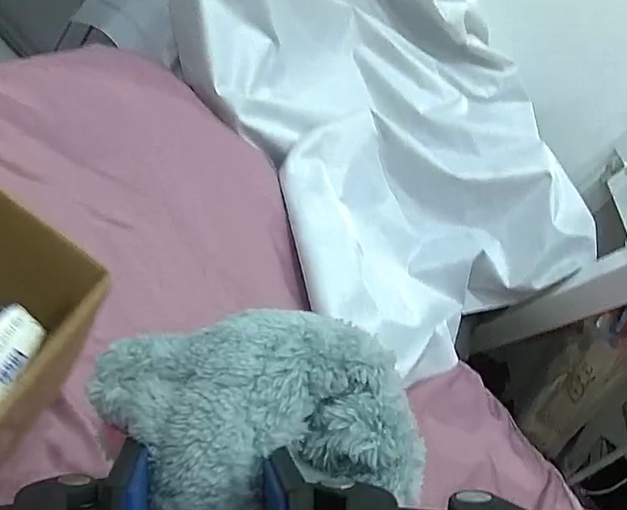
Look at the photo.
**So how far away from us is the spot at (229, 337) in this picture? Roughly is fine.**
15 centimetres.

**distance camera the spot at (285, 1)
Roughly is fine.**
60 centimetres.

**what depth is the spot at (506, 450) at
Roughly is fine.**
51 centimetres.

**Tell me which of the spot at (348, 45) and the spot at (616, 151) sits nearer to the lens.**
The spot at (348, 45).

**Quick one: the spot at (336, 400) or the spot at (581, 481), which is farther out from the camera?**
The spot at (581, 481).

